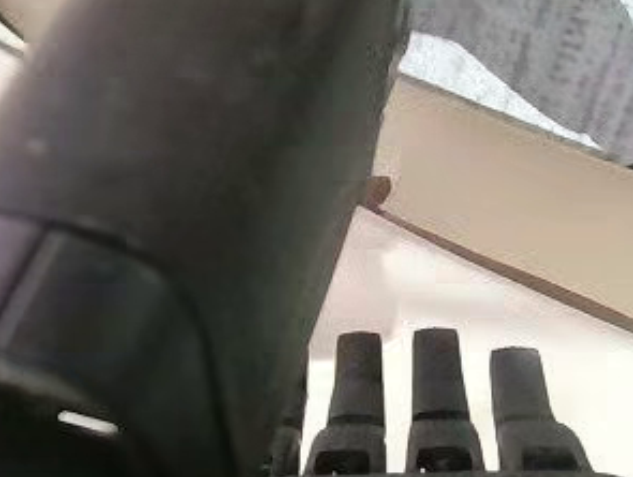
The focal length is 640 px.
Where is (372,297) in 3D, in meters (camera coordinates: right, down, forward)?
(0.023, 0.024, 0.266)

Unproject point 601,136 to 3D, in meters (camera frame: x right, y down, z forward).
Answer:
(0.300, -0.106, 0.685)

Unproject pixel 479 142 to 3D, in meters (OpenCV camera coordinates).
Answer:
(0.098, -0.057, 0.395)

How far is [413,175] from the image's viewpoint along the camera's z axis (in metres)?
0.401

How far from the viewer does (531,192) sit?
37.5 cm

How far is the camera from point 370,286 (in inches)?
10.69

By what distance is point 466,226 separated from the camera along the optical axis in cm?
38.0

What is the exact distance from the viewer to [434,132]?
407 millimetres

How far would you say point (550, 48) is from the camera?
0.708 metres

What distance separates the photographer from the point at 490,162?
38.9 cm

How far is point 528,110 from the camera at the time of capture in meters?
0.714

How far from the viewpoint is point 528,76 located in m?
0.715
